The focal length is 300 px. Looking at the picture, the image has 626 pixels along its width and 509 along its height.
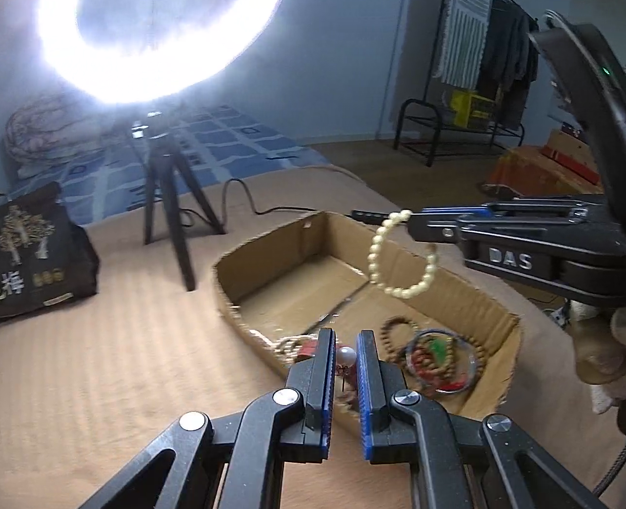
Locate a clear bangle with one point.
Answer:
[440, 359]

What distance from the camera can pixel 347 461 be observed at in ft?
0.615

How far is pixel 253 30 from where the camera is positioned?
23.7 centimetres

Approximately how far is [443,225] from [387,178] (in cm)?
140.8

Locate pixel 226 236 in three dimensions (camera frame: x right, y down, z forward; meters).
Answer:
(-0.124, -0.026, 0.418)

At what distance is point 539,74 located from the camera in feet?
6.532

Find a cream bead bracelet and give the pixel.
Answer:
(401, 291)

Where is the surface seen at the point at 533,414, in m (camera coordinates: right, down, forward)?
(0.213, 0.159, 0.206)

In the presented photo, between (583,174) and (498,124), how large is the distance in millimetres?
1029

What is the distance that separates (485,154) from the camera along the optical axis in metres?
2.174

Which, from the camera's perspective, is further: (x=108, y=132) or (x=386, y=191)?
(x=386, y=191)

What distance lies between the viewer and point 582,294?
67 mm

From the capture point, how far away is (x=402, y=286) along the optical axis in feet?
1.041

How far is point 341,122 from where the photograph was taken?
185.5 centimetres

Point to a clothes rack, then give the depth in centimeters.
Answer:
(470, 52), 146.3 centimeters

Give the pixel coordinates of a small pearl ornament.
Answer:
(346,357)

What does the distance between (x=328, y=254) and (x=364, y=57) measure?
70.70 inches

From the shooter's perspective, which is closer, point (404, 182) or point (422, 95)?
point (404, 182)

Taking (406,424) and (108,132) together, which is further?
(108,132)

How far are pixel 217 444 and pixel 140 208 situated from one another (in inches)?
19.88

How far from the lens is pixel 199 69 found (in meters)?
0.247

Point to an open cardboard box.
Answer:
(245,272)
